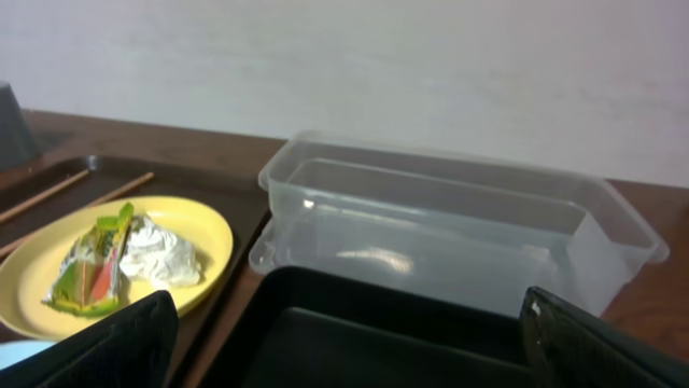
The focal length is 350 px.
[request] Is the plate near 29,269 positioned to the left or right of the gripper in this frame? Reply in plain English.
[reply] Relative to the gripper, the plate near 29,269 is on the left.
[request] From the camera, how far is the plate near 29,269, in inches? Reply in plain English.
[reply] The distance between the camera and the plate near 29,269 comes out to 11.9 inches.
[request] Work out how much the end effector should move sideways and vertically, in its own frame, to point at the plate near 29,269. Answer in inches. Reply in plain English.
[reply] Aligning the claw with the plate near 29,269 in the end effector's frame takes 10.8 inches to the left and 4.6 inches down.
